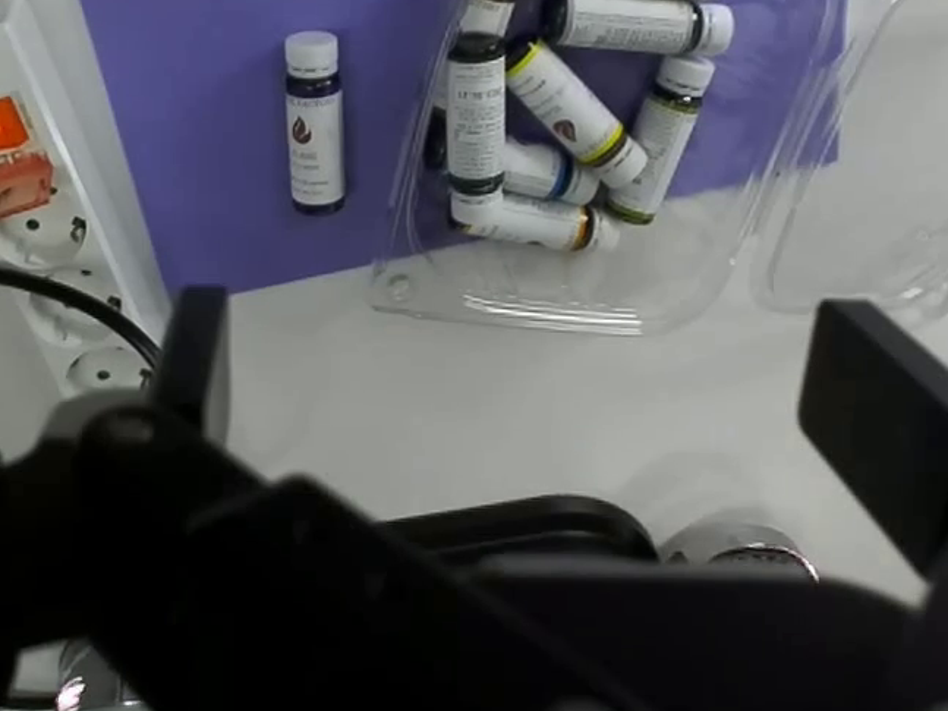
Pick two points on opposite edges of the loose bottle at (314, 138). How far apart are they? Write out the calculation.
True size ≈ 7.8 cm
Endpoints: (310, 31), (318, 209)
Apparent size = √((318 − 310)² + (209 − 31)²) = 178 px
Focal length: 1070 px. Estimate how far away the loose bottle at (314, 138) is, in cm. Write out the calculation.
Distance from the camera = focal length × true size / apparent size = 1070 × 7.8 / 178 = 46.9 cm
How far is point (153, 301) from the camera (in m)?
0.51
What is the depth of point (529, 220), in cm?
48.0
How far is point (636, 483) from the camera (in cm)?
60.3
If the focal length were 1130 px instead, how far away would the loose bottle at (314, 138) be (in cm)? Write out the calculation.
Distance from the camera = focal length × true size / apparent size = 1130 × 7.8 / 178 = 49.5 cm
